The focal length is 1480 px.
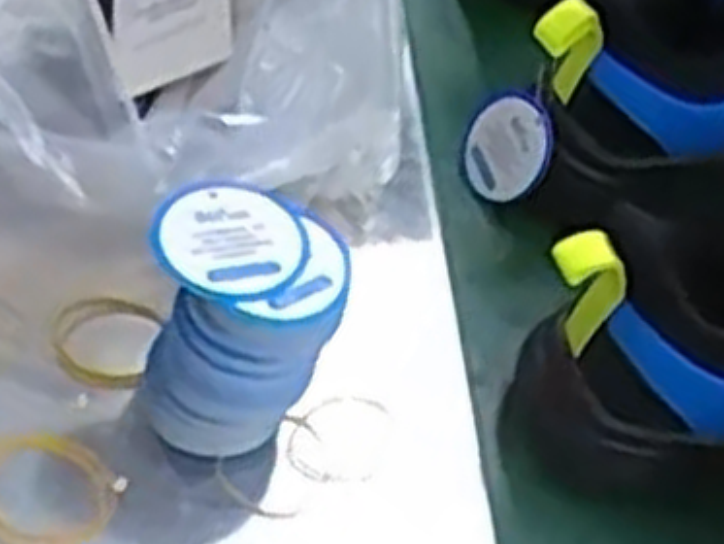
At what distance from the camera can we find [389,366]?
542mm

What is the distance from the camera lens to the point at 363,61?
54.7cm

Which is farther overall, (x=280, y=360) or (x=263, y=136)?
(x=263, y=136)

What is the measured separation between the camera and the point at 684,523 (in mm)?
541

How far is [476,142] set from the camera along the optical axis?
646mm

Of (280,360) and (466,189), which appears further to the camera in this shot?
(466,189)

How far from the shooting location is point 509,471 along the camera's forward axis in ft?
1.81

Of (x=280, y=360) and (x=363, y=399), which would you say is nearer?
(x=280, y=360)

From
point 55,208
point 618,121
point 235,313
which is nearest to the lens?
point 235,313

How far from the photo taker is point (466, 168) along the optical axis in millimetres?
649

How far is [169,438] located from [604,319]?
155 millimetres

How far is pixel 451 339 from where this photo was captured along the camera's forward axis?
0.56m

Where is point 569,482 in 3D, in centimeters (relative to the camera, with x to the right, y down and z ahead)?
(7.6, 7.7, 54.5)

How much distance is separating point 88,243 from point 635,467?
0.21m

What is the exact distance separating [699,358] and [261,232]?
0.16 metres

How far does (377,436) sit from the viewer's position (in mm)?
525

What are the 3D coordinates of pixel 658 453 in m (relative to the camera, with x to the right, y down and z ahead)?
(0.107, 0.066, 0.537)

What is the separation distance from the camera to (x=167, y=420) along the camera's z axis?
50.1 centimetres

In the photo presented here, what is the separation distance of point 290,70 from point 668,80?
0.17 meters

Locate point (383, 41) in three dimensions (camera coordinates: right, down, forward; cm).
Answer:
(0.8, -8.6, 55.0)

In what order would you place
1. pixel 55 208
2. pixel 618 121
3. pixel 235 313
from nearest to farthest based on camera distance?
1. pixel 235 313
2. pixel 55 208
3. pixel 618 121

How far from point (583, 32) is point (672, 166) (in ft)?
0.24

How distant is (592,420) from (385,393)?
0.08 meters
